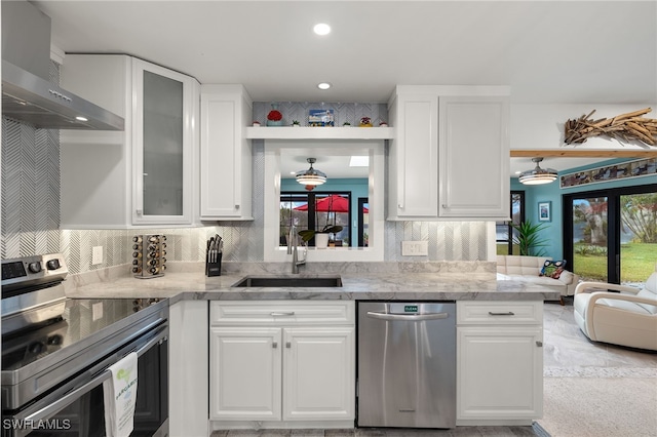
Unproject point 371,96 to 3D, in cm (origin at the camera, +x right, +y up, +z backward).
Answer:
(33, 95, -273)

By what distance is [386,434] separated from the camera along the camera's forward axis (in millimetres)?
2143

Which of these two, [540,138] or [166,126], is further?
[540,138]

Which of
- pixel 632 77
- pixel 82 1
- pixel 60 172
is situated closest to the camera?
pixel 82 1

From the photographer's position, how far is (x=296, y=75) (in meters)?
2.37

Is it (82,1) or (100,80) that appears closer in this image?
(82,1)

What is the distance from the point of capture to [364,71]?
90.5 inches

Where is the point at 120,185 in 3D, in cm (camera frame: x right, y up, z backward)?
(-120, 19, -204)

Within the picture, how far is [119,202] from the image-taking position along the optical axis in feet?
6.66

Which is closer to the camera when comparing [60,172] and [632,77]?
[60,172]

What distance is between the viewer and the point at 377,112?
2873mm

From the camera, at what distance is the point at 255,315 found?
2.12m

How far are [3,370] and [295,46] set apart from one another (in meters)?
1.89

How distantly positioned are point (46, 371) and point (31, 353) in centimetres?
9

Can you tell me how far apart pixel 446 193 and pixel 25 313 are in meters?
2.38

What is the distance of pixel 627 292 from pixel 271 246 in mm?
4513

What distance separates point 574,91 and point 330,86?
1.83m

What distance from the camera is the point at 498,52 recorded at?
2055mm

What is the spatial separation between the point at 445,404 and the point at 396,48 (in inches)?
83.7

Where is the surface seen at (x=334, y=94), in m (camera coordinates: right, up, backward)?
(0.04, 0.95, -2.69)

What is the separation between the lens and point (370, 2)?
5.34ft

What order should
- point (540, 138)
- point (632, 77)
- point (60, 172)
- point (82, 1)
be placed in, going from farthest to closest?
point (540, 138) → point (632, 77) → point (60, 172) → point (82, 1)

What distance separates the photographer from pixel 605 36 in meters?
1.88
